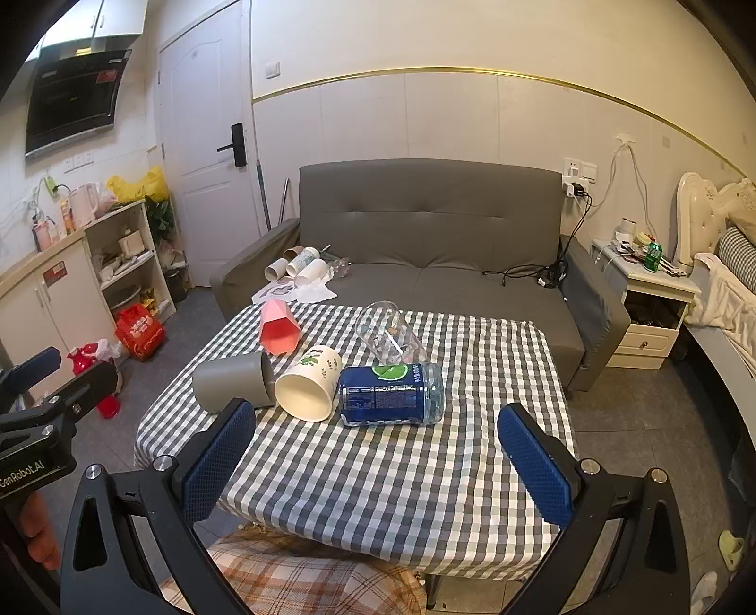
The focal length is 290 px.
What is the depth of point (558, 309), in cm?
87.7
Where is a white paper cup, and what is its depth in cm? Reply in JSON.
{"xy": [305, 391], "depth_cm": 33.2}
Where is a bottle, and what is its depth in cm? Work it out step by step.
Location: (382, 393)
Edges: (339, 395), (444, 393)
Span in the image = √((444 − 339)² + (395 − 393)²) = 105 px
Actual span ≈ 11.1 cm
Depth = focal length × actual span / span in the image = 290 × 11.1 / 105 = 30.7 cm
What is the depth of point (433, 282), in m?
1.08
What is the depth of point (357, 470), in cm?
27.8
